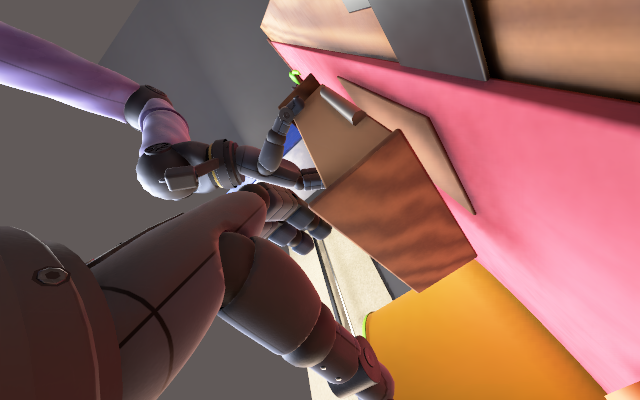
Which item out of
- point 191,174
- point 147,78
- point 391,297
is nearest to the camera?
point 191,174

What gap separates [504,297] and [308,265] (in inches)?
88.69

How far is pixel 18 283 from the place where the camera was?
3.2cm

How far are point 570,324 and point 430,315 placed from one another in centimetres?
23.5

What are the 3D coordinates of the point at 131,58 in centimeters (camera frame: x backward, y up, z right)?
(-191.7, 119.6, -159.3)

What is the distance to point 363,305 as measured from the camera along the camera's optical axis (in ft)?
5.997

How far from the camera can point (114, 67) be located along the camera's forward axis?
192.5 cm

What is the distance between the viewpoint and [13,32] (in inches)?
12.31

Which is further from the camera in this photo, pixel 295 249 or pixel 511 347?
pixel 511 347

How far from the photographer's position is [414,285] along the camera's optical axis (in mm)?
192

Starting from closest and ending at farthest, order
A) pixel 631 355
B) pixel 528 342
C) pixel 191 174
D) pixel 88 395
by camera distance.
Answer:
pixel 88 395
pixel 631 355
pixel 191 174
pixel 528 342

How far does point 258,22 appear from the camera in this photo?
1.969m

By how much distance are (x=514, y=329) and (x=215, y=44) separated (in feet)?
8.422

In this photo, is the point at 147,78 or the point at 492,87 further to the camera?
the point at 147,78

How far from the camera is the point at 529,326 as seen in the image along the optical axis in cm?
31.9

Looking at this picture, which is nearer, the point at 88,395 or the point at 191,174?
the point at 88,395

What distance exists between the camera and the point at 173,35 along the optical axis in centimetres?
189.4

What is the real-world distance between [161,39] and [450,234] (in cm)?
261.7

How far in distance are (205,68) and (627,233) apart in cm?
259.9

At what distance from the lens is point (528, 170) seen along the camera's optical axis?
8.7 centimetres

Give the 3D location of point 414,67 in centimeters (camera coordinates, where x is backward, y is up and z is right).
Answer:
(-11.5, 6.7, 4.8)

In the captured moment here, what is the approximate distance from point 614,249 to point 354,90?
21.5 cm

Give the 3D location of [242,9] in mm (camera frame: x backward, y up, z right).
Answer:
(-1898, 1594, -649)
